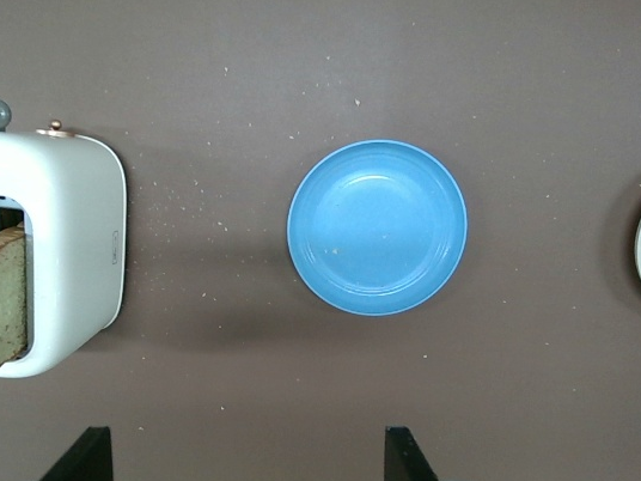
Q: Tell me how wide the blue plate near (x=377, y=217) is. Measure in cm. Tell me briefly.
A: My estimate is 20.0 cm.
Q: Range to the blue plate near (x=377, y=217), in cm? Tell me briefly.
A: Close to 53.0 cm.
